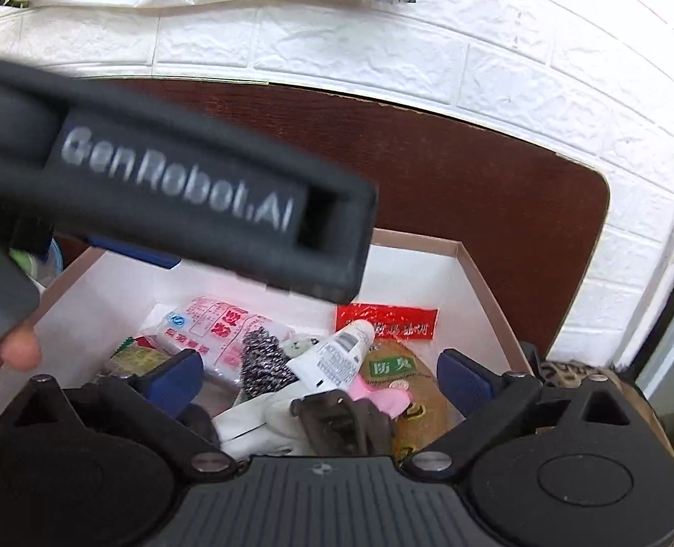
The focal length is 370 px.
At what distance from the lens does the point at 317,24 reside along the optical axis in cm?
28.8

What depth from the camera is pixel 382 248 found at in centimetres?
33.6

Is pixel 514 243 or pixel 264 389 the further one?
pixel 514 243

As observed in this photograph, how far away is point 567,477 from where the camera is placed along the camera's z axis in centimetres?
4.7

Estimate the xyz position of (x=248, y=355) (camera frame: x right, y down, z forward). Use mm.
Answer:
(-58, 55, 242)

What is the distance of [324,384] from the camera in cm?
23.3

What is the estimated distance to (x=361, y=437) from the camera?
168mm

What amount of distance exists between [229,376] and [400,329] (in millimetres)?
175

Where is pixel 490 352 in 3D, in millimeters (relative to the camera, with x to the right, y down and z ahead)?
(107, 55, 245)

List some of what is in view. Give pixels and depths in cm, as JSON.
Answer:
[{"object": "dark clip", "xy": [337, 419], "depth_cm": 16.7}, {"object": "tube", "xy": [341, 350], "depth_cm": 27.8}]

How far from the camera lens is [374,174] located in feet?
1.041

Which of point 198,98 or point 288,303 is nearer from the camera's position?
point 198,98

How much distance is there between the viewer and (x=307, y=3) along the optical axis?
27.8 centimetres

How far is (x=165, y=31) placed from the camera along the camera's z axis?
279 millimetres

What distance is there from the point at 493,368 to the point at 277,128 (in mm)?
252

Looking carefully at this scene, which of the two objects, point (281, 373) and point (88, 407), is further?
point (281, 373)

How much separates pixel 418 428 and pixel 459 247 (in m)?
0.165

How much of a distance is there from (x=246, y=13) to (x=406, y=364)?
0.348m
